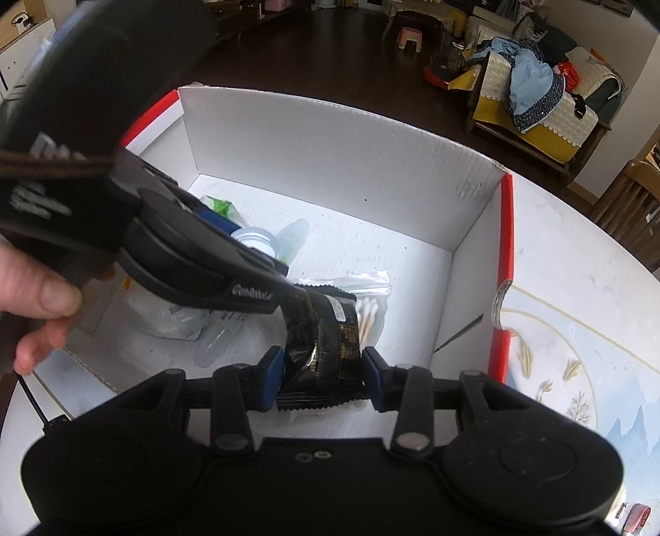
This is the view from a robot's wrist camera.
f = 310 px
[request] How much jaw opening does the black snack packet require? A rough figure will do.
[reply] 3cm
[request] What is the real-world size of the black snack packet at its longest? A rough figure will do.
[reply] 6cm
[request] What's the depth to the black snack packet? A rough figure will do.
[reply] 13cm
